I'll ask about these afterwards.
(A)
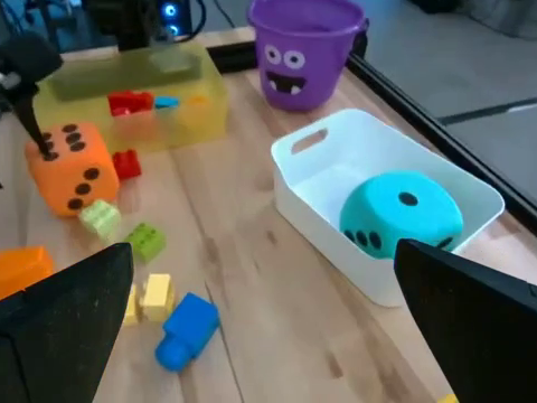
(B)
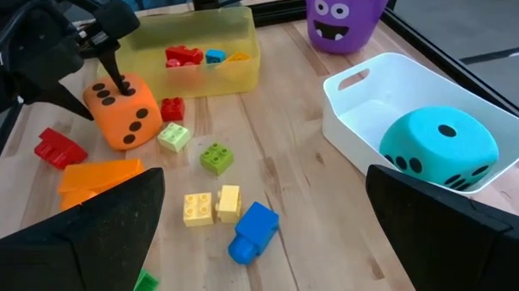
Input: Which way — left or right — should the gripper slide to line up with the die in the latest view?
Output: right
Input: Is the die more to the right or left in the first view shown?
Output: right
